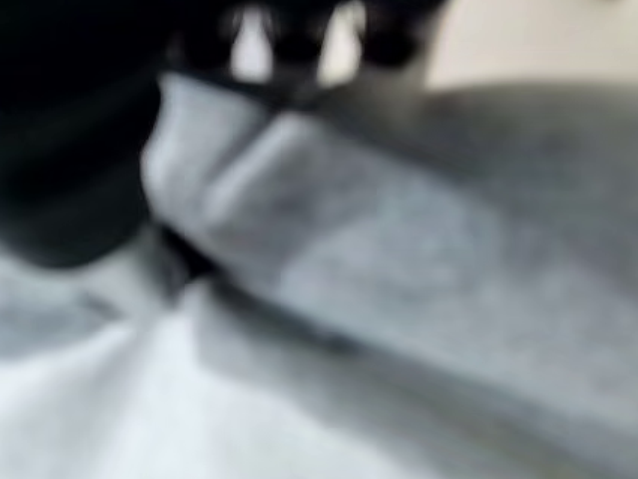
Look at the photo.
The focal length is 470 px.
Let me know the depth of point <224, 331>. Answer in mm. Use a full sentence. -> In this image, the depth of point <224, 331> is roughly 99 millimetres.
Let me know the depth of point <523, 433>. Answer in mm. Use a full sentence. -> In this image, the depth of point <523, 433> is roughly 93 millimetres.
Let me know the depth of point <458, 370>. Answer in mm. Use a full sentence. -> In this image, the depth of point <458, 370> is roughly 94 millimetres.
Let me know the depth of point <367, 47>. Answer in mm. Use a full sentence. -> In this image, the depth of point <367, 47> is roughly 97 millimetres.
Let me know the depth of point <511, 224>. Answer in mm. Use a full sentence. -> In this image, the depth of point <511, 224> is roughly 93 millimetres.
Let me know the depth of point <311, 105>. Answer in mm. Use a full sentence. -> In this image, the depth of point <311, 105> is roughly 96 millimetres.
